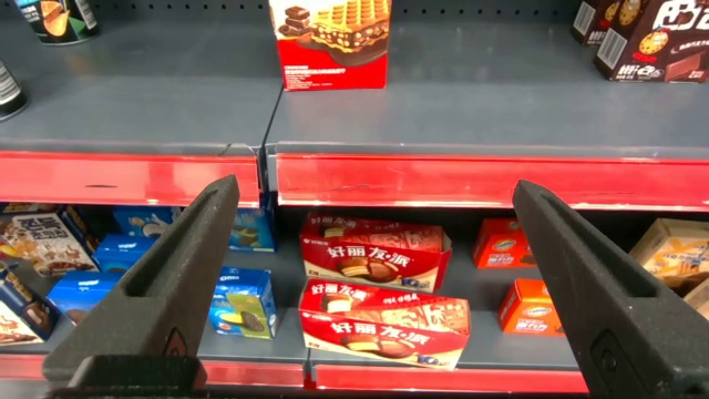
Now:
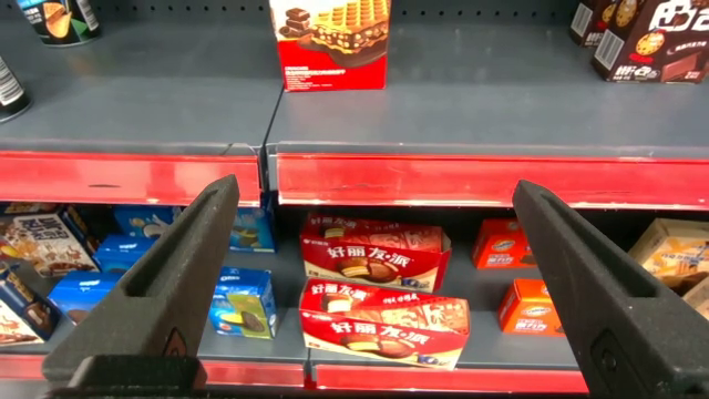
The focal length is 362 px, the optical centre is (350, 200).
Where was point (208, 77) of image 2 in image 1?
[207, 76]
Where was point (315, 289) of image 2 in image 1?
[315, 289]
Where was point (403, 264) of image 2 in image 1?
[404, 264]
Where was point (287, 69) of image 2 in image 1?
[287, 68]
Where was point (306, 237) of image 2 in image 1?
[306, 237]
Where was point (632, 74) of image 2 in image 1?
[635, 74]
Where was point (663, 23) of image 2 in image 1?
[667, 22]
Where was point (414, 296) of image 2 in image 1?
[415, 296]
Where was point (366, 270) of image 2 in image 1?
[366, 270]
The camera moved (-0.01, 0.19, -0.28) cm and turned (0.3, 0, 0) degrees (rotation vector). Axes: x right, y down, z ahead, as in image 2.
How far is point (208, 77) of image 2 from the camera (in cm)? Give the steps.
Same point in image 1: (207, 76)
Lens distortion: small
Without the rotation = (207, 76) rotated by (-0.3, 0, 0) degrees = (207, 78)
Parallax in x = 207 - 208 = -1 px, too small to triangulate
Depth by eye: about 36.8 cm
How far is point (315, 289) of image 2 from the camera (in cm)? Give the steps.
Same point in image 1: (315, 289)
Lens distortion: small
Without the rotation = (315, 289) rotated by (-0.3, 0, 0) degrees = (315, 291)
Parallax in y = 291 - 289 = 2 px, too small to triangulate
Depth by eye: about 52.4 cm
